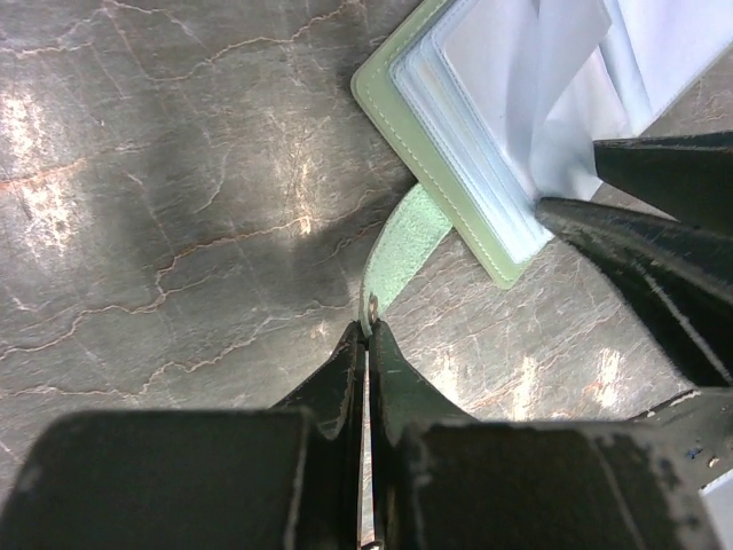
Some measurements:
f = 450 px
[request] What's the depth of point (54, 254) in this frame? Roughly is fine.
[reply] 11 cm
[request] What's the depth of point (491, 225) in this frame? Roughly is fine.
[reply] 17 cm
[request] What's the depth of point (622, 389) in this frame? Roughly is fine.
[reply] 26 cm
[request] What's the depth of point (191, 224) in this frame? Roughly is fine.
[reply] 13 cm
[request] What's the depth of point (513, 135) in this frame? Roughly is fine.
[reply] 16 cm
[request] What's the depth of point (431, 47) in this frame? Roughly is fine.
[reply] 14 cm
